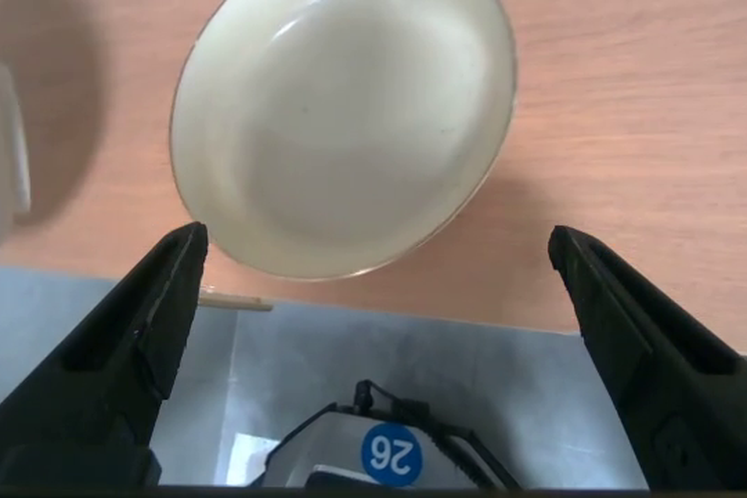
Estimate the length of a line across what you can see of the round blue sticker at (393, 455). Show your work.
Real size ≈ 9.9 cm
Edges: (361, 455), (421, 455)
Apparent size = 421 − 361 = 60 px
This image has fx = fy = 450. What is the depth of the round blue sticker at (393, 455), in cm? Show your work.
Depth = focal length × real size ÷ apparent size = 450 × 9.9 ÷ 60 = 74.2 cm
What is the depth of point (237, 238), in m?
0.199
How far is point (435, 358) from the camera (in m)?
0.928
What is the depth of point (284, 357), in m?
1.042
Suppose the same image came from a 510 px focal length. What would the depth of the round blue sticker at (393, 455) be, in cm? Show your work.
Depth = focal length × real size ÷ apparent size = 510 × 9.9 ÷ 60 = 84.2 cm
